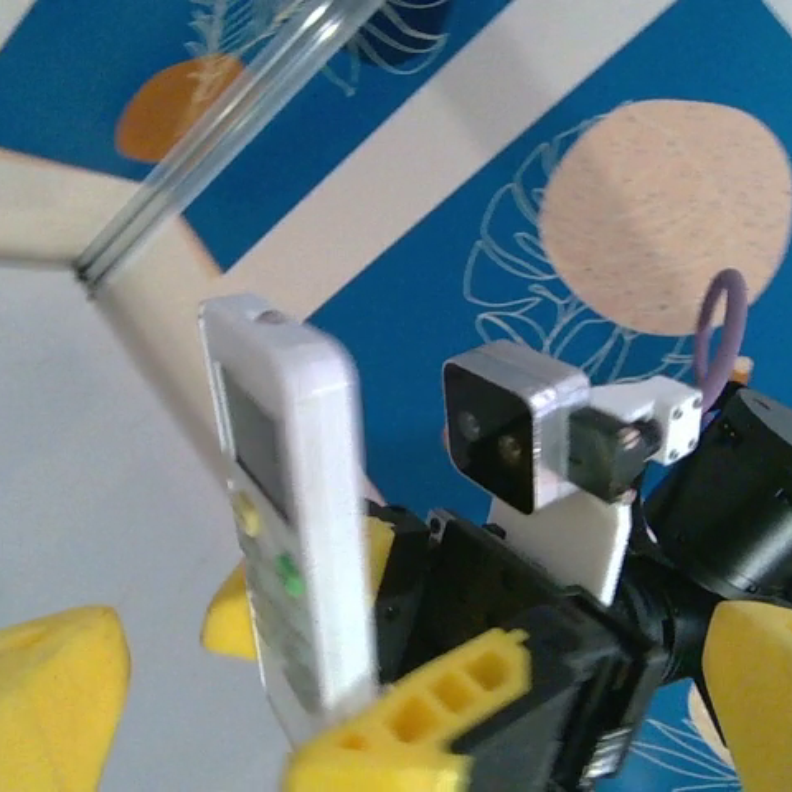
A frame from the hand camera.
forward distance from the gripper tips along the approach axis to the pale yellow button located at 245,507:
5.2 cm
the pale yellow button located at 245,507 horizontal side vs hand:
Left
